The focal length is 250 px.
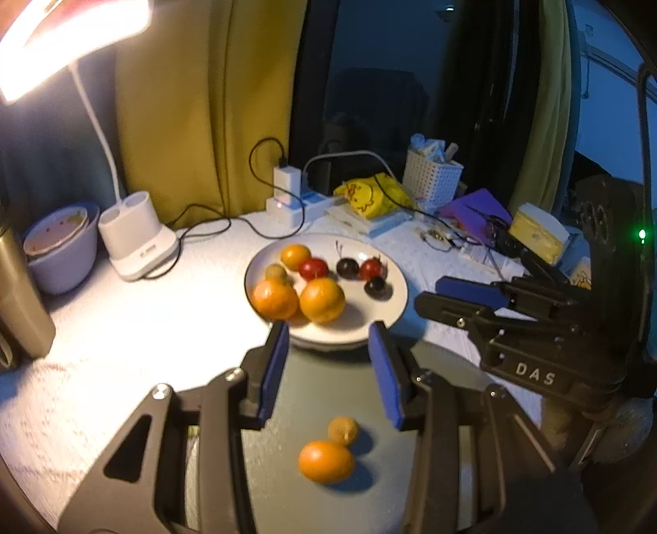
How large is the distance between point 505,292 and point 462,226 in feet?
1.035

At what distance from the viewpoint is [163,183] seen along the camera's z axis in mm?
305

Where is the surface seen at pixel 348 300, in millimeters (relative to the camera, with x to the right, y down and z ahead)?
(25, 40, 280)

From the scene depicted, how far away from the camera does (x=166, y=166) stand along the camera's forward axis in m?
0.290

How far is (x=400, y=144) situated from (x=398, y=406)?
2.532ft

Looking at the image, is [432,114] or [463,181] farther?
[463,181]

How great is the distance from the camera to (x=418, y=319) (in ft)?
0.901

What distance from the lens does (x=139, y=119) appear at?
0.219 m

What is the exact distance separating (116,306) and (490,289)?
14.89 inches

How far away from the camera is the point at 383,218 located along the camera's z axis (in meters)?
0.415

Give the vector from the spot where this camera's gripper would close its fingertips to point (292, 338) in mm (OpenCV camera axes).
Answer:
(-29, 27, 75)

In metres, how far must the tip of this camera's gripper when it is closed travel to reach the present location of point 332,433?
0.086

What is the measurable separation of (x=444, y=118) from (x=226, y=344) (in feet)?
3.260

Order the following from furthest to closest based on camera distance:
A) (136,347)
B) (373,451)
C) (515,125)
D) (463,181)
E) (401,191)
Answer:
1. (463,181)
2. (515,125)
3. (401,191)
4. (136,347)
5. (373,451)

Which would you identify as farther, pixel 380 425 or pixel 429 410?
pixel 380 425

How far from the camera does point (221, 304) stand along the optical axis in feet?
0.847

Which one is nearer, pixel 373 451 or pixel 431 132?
pixel 373 451

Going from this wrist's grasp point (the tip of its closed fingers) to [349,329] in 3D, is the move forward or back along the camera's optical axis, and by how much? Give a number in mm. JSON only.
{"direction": "forward", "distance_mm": 116}

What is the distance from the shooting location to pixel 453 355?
0.234 meters

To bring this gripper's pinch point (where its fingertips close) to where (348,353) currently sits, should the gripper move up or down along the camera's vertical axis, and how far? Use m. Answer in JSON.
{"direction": "down", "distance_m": 0.050}

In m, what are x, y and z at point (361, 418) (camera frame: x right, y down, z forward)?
(0.029, 0.127, 0.178)

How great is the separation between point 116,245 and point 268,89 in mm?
302

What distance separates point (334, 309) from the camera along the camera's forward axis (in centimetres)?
23.0

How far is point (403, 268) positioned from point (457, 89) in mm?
869

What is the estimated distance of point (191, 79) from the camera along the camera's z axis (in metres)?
0.214

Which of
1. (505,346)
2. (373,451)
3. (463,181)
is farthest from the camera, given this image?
(463,181)

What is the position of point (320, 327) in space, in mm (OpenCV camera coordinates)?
(-7, 62, 244)
